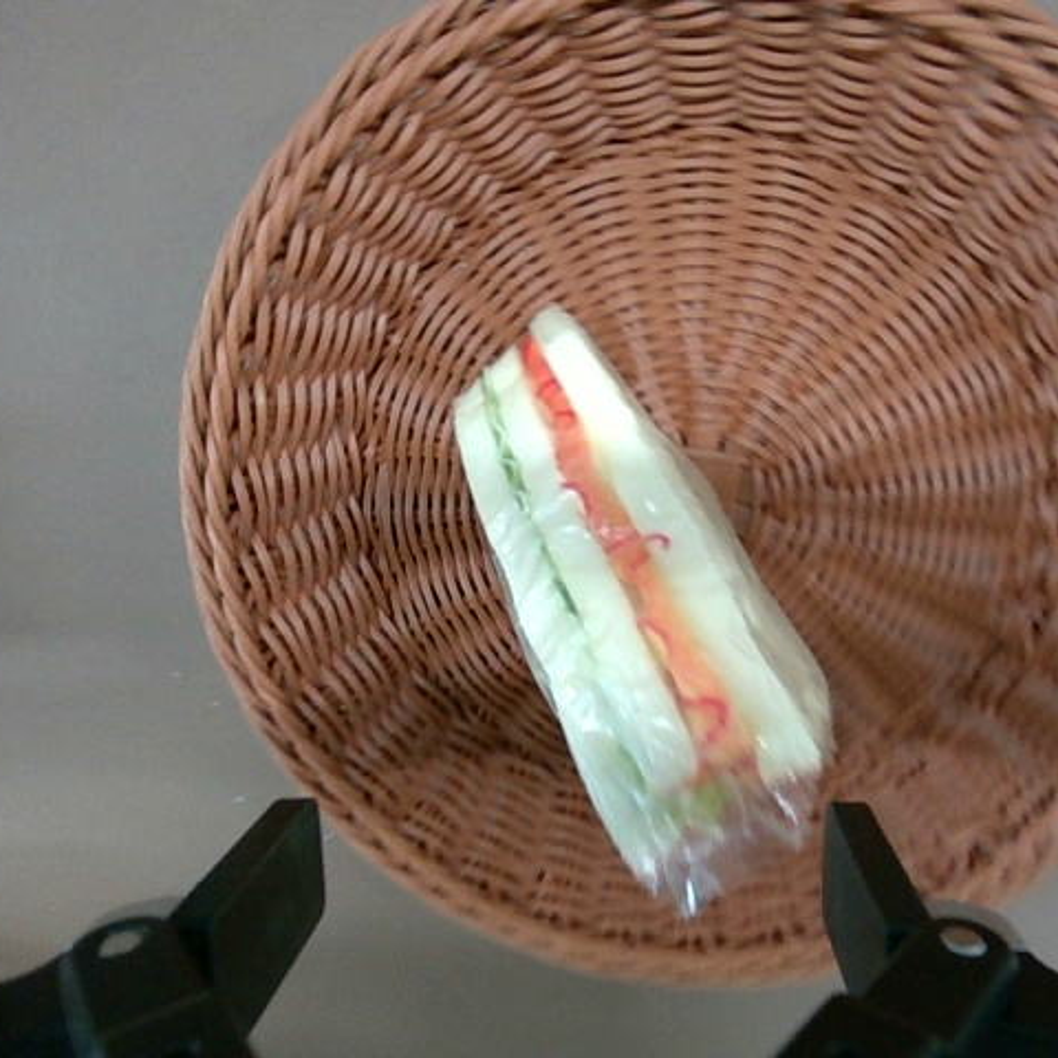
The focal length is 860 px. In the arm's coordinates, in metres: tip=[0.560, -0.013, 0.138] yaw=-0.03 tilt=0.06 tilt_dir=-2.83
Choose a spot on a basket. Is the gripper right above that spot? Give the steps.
Basket: pixel (990, 331)
Where the gripper would land: (599, 734)
Error right in the picture ≈ 0.113 m
Error up in the picture ≈ 0.094 m
Picture right, in the arm's axes = (cos(yaw), sin(yaw)) = (cos(-0.03), sin(-0.03)) = (1.000, -0.030)
Picture up, in the arm's axes = (-sin(yaw), cos(yaw)) = (0.030, 1.000)
Move = error right × picture right + error up × picture up = 0.113 × (1.000, -0.030) + 0.094 × (0.030, 1.000) = (0.116, 0.091) m
Target = tip + move = (0.560, -0.013) + (0.116, 0.091) = (0.676, 0.078) m
Length of the move = √(0.116² + 0.091²) = 0.147 m
Lined up (within 0.02 m)? 0.147 ≥ 0.02, so no
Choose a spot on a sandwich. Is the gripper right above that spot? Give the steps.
Sandwich: pixel (638, 618)
Where the gripper would land: (599, 734)
Error right in the picture ≈ 0.009 m
Error up in the picture ≈ 0.027 m
Picture right, in the arm's axes = (cos(yaw), sin(yaw)) = (cos(-0.03), sin(-0.03)) = (1.000, -0.030)
Picture up, in the arm's axes = (-sin(yaw), cos(yaw)) = (0.030, 1.000)
Move = error right × picture right + error up × picture up = 0.009 × (1.000, -0.030) + 0.027 × (0.030, 1.000) = (0.010, 0.027) m
Target = tip + move = (0.560, -0.013) + (0.010, 0.027) = (0.570, 0.014) m
Length of the move = √(0.010² + 0.027²) = 0.029 m
Lined up (within 0.02 m)? 0.029 ≥ 0.02, so no
